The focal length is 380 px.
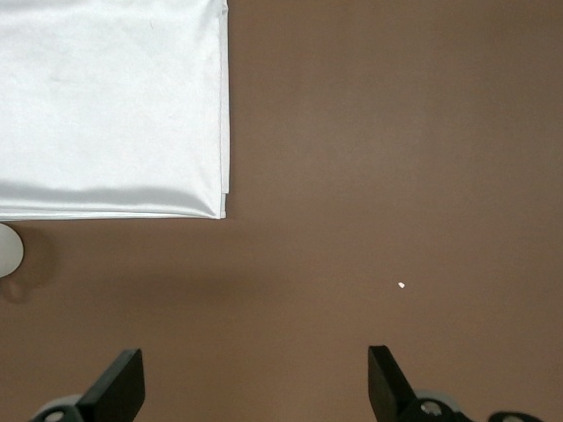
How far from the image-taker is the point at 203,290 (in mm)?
609

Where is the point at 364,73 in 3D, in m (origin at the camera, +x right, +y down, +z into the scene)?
(0.127, -0.211, 0.585)

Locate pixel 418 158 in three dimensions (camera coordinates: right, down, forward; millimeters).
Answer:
(215, -83, 597)

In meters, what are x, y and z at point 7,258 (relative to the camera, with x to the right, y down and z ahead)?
(-0.403, 0.070, 0.556)

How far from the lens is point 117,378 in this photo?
4.93 inches

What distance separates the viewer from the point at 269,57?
0.582 meters

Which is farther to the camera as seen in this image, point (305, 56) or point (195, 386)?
point (195, 386)

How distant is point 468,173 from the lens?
599mm

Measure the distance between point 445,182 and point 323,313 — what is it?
0.283m

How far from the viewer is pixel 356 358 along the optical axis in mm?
621

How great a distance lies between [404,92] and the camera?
588 mm

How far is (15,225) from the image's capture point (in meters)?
0.597

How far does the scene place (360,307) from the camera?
2.016 feet

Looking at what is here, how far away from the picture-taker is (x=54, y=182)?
585 millimetres

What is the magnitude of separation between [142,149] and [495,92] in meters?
0.554

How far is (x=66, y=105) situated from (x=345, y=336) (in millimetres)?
569

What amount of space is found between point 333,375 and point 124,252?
39.2 cm

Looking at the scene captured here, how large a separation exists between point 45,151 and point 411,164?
1.861ft

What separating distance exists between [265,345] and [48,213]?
15.71 inches
